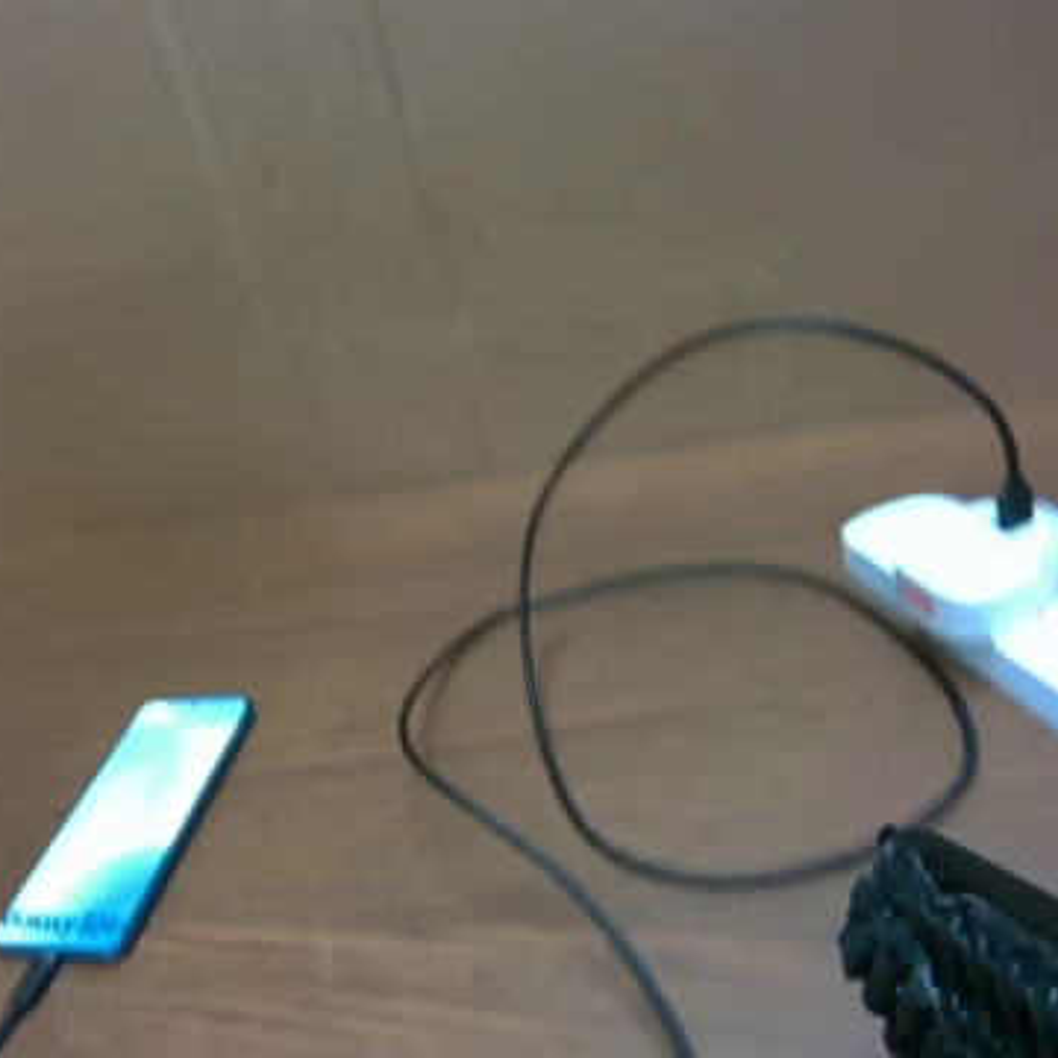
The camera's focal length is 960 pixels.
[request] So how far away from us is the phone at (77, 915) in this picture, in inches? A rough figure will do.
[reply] About 17 inches
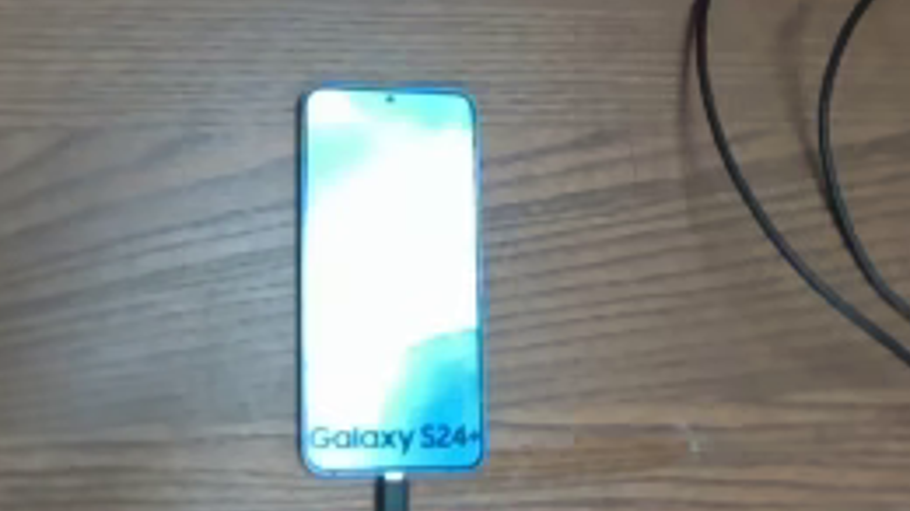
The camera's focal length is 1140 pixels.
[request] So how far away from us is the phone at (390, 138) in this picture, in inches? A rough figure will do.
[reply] About 19 inches
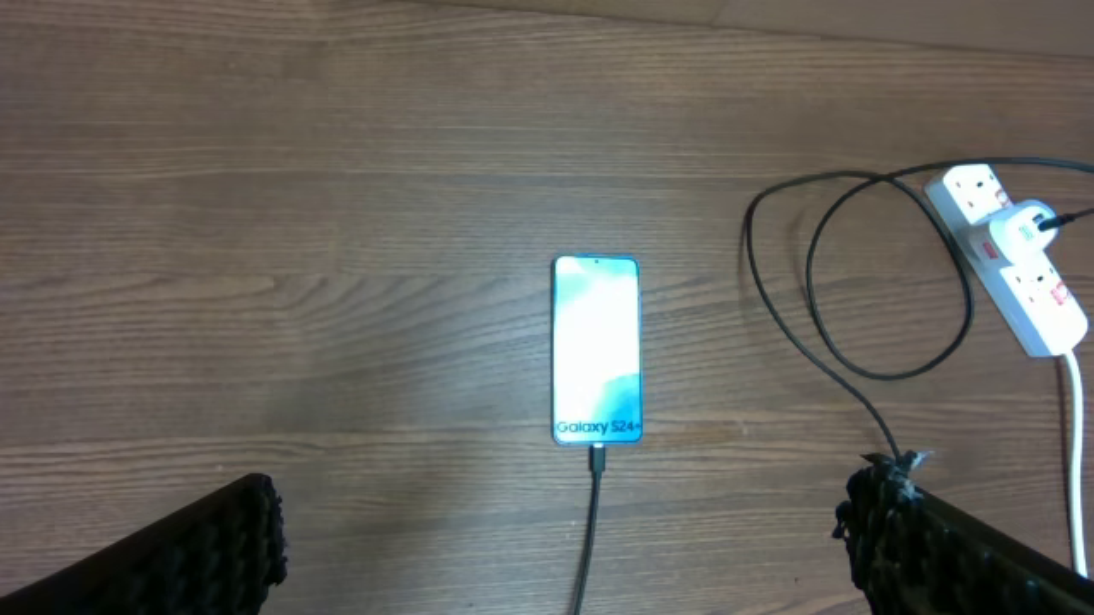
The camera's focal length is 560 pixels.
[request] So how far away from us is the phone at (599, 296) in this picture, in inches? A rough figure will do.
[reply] About 19 inches
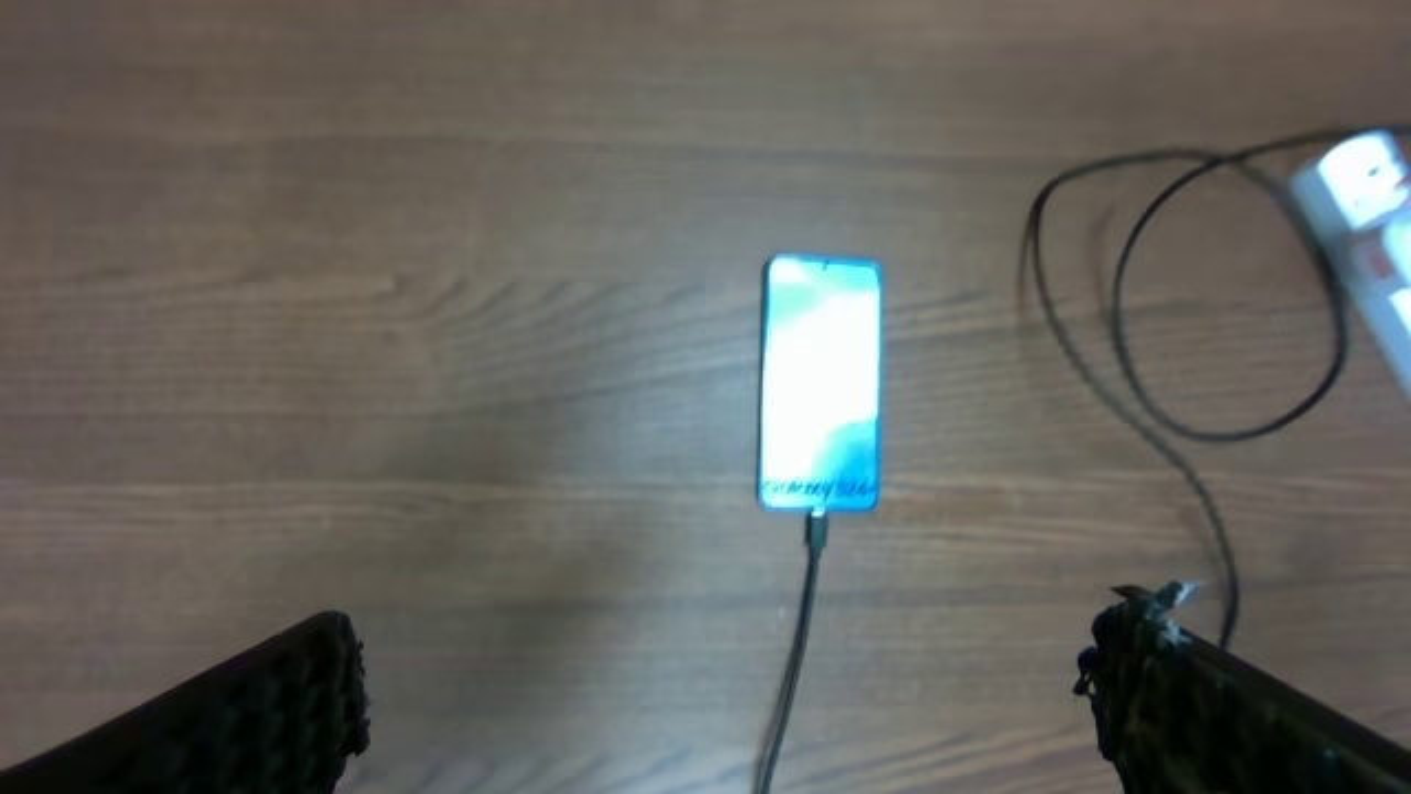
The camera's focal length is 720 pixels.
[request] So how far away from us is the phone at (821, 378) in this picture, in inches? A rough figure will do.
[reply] About 18 inches
